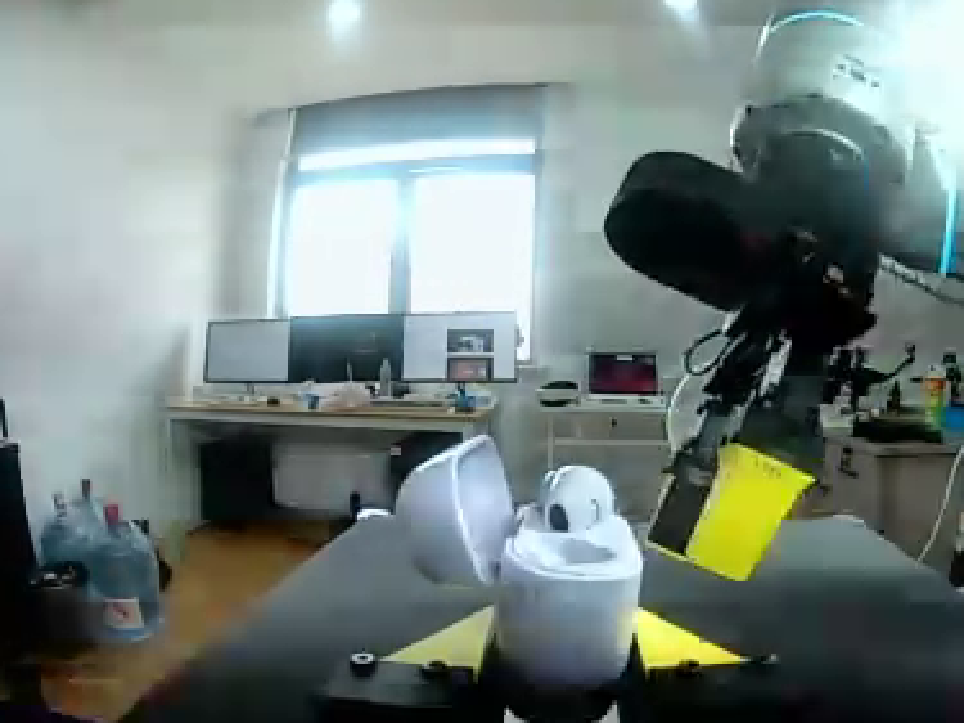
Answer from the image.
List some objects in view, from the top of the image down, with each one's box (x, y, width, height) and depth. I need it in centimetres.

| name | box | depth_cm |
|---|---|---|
| computer monitor | [401, 311, 118, 72] | 260.8 |
| computer monitor | [288, 314, 116, 69] | 257.9 |
| computer monitor | [203, 319, 87, 64] | 254.6 |
| computer monitor | [586, 352, 75, 44] | 270.8 |
| blue water jug | [87, 504, 72, 139] | 130.3 |

